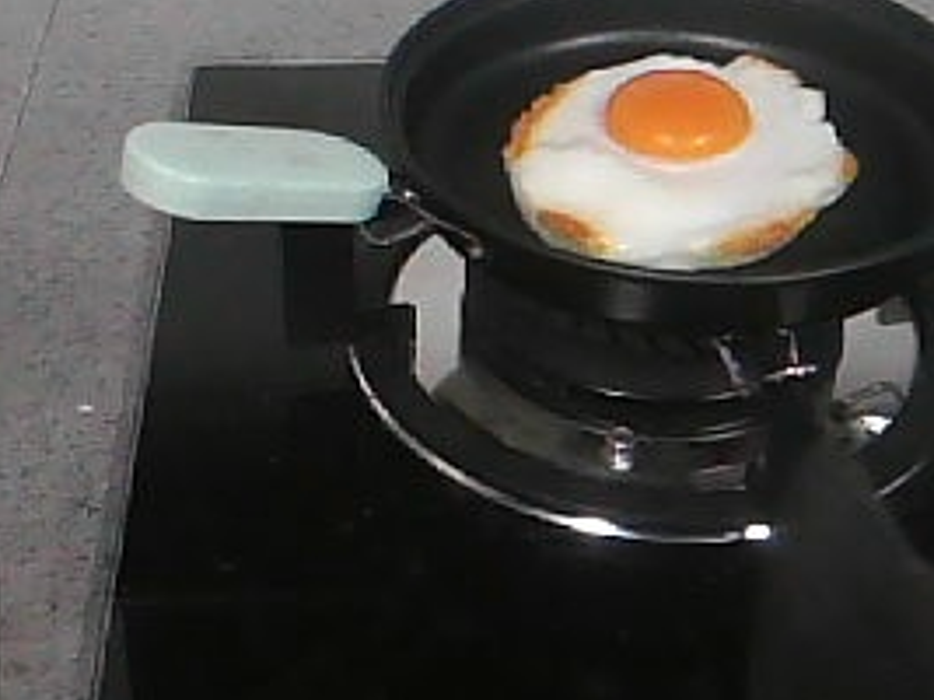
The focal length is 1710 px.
Horizontally speaking, is the pale green handle between the fried egg near (662, 162) and the right edge of the image? no
Seen from the camera, is the motion right or left when the hand shifts sideways from where the pale green handle is to where the fried egg near (662, 162) is? right
